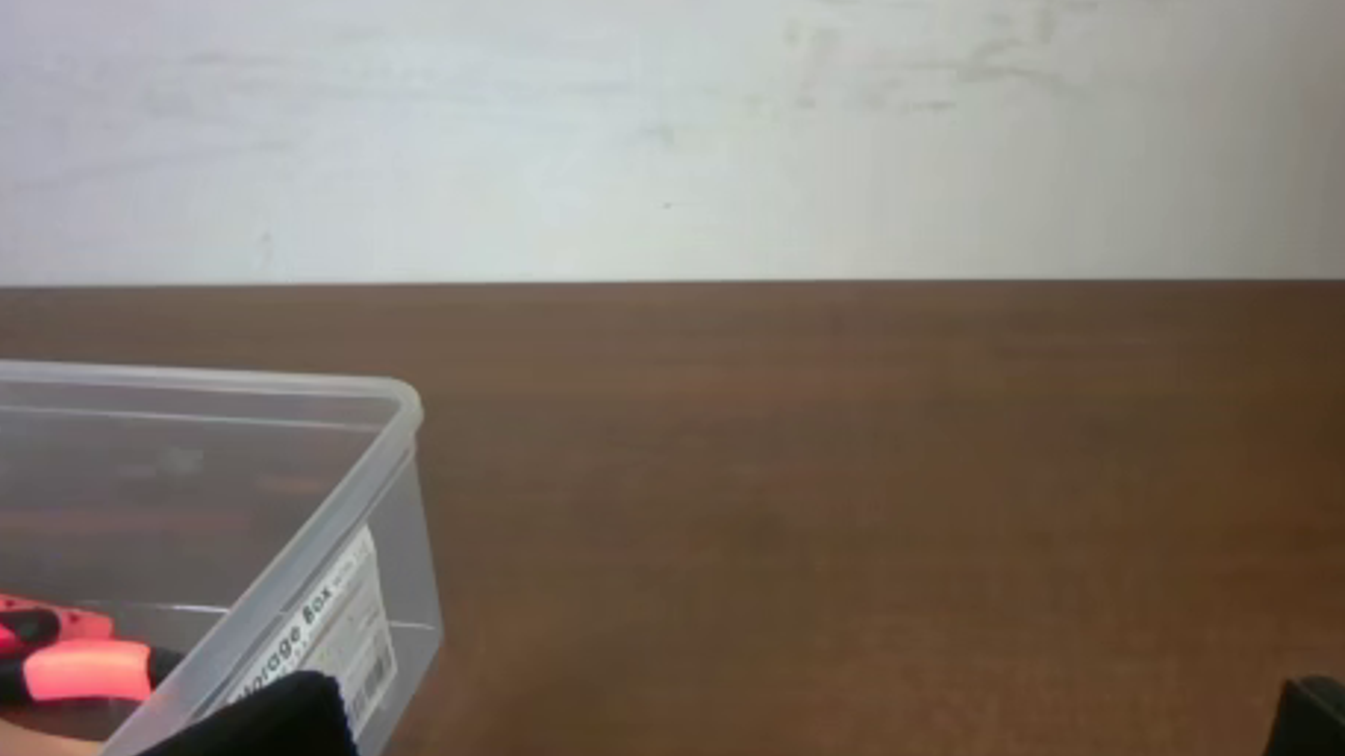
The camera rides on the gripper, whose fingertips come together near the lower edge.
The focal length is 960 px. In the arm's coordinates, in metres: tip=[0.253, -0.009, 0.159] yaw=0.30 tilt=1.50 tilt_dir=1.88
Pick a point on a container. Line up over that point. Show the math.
Container: at (151, 495)
Where the gripper would land: below the image
Error right in the image ≈ -0.237 m
Error up in the image ≈ 0.205 m
Image right, in the arm's axes = (cos(yaw), sin(yaw)) = (cos(0.30), sin(0.30)) = (0.955, 0.296)
Image up, in the arm's axes = (-sin(yaw), cos(yaw)) = (-0.296, 0.955)
Move = error right × image right + error up × image up = -0.237 × (0.955, 0.296) + 0.205 × (-0.296, 0.955) = (-0.287, 0.126) m
Goal = tip + move = (0.253, -0.009) + (-0.287, 0.126) = (-0.034, 0.117) m
Distance to move = √((-0.287)² + 0.126²) = 0.313 m
Lined up to begin with (within 0.02 m)? 0.313 ≥ 0.02, so no
